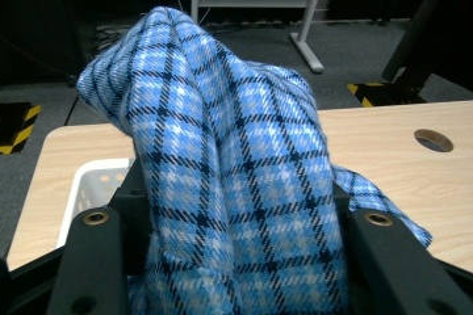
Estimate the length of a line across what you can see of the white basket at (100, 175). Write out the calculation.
Real size ≈ 8.1 cm
Edge pixels: (59, 234), (111, 159)
Apparent size = √((111 − 59)² + (234 − 159)²) = 91 px
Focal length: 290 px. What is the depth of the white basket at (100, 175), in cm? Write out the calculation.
Distance from the camera = focal length × real size ÷ apparent size = 290 × 8.1 ÷ 91 = 25.8 cm
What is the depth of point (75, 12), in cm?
136.6
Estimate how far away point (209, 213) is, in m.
0.061
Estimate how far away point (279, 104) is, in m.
0.068
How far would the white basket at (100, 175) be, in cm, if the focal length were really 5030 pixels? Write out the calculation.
Distance from the camera = focal length × real size ÷ apparent size = 5030 × 8.1 ÷ 91 = 447.7 cm
